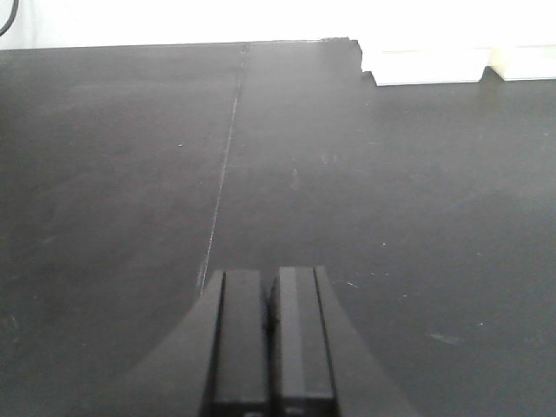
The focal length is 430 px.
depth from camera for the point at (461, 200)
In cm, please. 36.1
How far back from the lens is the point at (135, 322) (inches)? 10.9
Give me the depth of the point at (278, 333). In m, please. 0.087
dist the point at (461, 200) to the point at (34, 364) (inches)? 13.0
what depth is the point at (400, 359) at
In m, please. 0.249
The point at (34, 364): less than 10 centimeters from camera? nope
